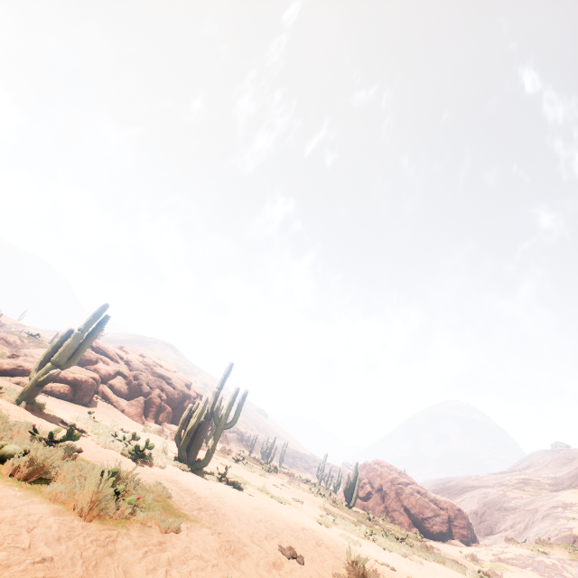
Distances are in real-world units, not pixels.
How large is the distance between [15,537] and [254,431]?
76.6 metres

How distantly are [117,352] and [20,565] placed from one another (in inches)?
923

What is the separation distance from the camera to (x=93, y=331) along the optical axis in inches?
380

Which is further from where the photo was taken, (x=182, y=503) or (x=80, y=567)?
(x=182, y=503)

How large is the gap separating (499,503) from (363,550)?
47911 mm

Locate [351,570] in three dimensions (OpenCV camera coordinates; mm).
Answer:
(982, 4403, 4523)

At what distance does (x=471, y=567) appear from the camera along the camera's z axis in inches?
625

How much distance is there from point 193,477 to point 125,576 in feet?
22.9

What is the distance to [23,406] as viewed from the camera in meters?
7.94

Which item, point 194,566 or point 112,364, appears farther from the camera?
point 112,364

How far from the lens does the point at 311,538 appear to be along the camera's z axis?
23.4ft

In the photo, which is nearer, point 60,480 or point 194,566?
point 194,566

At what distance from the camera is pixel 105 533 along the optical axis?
317cm

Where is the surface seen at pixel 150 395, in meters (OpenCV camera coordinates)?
(-9.47, 7.25, 19.73)

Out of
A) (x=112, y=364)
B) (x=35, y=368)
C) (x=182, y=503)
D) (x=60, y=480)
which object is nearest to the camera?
(x=60, y=480)

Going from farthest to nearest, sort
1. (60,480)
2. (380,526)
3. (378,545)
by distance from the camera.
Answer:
1. (380,526)
2. (378,545)
3. (60,480)

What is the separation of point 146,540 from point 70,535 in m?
0.91

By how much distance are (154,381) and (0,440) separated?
1785 cm

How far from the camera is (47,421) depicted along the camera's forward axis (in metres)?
7.89

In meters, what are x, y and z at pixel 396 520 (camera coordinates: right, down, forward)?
(9.30, 19.96, 24.91)

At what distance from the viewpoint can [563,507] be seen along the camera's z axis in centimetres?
3244

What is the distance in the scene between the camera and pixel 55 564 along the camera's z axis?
2367 millimetres

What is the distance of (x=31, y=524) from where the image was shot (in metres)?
2.75
